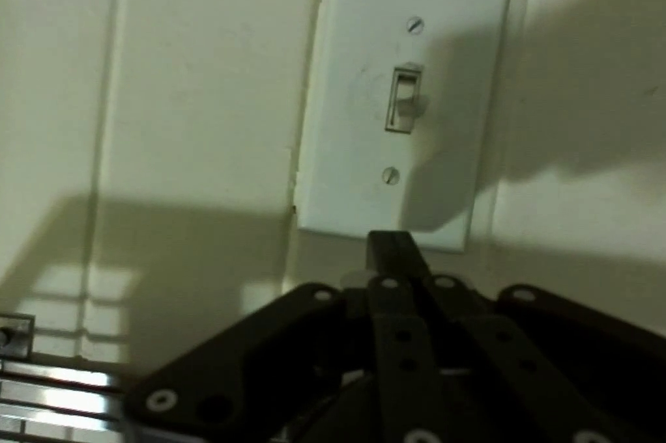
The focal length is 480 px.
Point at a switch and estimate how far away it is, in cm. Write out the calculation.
Location: (403, 101)
Edge pixels: (401, 133), (410, 67)
Span in pixels = sqrt((410 - 401)^2 + (133 - 67)^2) = 67 px
Physical span: about 2.6 cm
Distance from the camera = focal length * physical span / span in pixels = 480 * 2.6 / 67 = 18.6 cm
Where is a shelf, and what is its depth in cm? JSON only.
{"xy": [68, 398], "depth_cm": 20.2}
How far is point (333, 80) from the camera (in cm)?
19.4
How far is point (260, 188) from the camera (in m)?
0.201
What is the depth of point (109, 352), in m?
0.207
